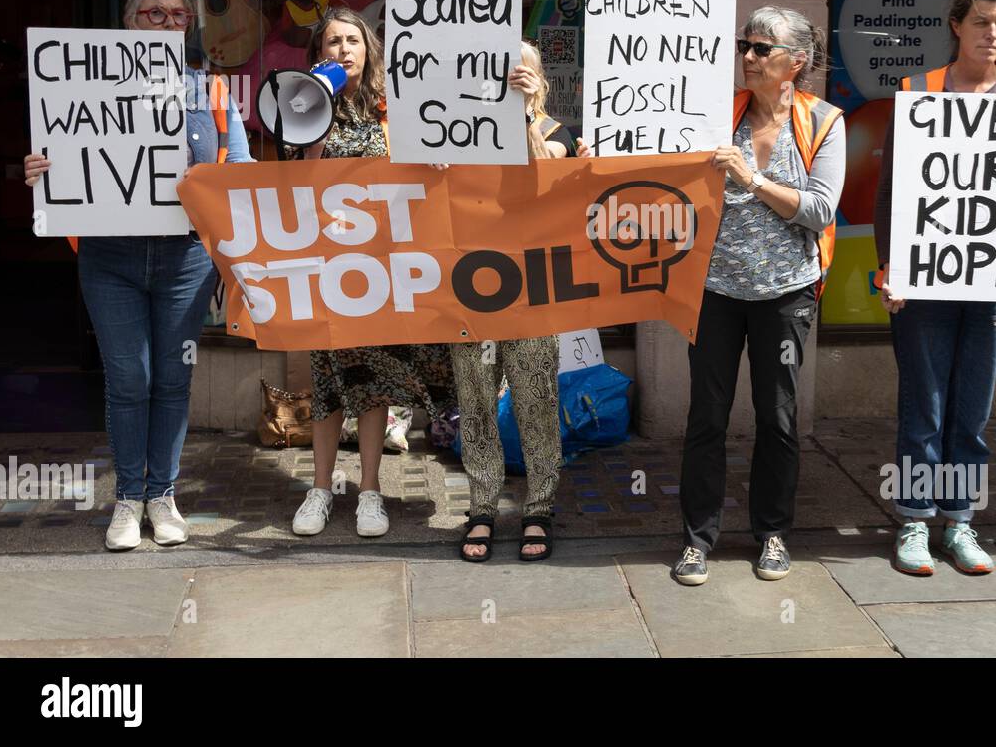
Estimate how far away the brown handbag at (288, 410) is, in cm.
628.5
